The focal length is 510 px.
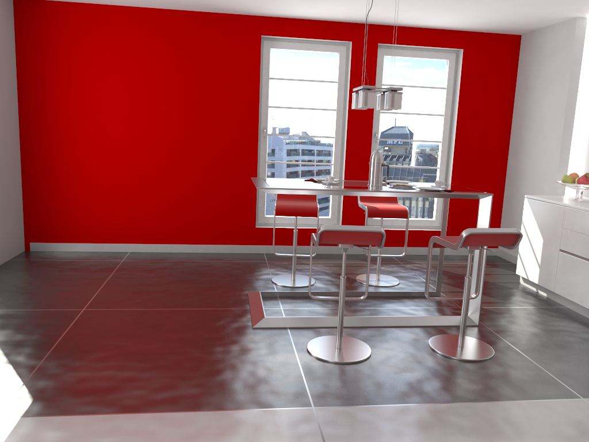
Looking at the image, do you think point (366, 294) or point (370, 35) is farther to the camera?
point (370, 35)

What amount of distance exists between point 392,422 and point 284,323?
1317 mm

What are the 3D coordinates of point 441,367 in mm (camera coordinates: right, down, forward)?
(895, 892, 3108)

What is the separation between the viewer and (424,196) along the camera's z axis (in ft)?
12.0

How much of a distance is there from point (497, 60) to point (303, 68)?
2.25 meters

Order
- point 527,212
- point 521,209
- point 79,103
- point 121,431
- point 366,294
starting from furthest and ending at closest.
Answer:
point 521,209
point 79,103
point 527,212
point 366,294
point 121,431

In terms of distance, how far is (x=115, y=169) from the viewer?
18.1 feet

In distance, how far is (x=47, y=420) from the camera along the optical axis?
2.38 meters

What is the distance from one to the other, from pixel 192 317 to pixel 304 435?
1.65 meters

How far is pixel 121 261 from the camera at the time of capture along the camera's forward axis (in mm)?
5264

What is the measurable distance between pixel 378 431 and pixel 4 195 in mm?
4340

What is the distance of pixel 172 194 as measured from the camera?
223 inches

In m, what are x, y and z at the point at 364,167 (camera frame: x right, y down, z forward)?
(0.81, -0.62, 5.89)

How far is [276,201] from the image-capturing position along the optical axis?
4.79 metres

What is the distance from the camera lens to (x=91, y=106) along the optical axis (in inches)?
212

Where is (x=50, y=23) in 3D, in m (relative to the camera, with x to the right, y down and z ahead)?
(-2.48, -2.01, 5.20)

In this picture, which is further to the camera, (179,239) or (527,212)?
(179,239)

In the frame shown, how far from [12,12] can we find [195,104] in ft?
6.52

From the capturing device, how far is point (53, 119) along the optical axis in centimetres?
536

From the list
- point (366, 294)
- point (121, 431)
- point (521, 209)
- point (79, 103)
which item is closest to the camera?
point (121, 431)

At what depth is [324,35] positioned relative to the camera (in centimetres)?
558

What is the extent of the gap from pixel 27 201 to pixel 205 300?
265cm

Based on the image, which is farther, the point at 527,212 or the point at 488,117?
the point at 488,117
